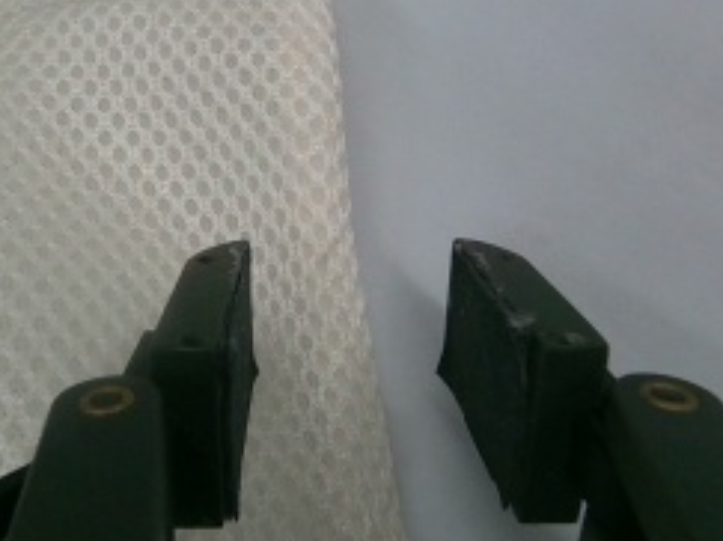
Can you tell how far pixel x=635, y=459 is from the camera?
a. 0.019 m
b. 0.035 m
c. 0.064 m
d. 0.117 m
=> c.
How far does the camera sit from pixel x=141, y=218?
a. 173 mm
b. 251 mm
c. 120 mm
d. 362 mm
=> c.
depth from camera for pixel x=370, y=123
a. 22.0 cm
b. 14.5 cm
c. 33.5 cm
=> b.
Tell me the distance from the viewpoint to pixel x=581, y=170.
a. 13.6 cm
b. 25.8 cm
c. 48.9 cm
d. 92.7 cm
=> a.
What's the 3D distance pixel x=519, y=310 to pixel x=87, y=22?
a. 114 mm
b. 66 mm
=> a.
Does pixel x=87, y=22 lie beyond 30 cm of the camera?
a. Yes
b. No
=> b.
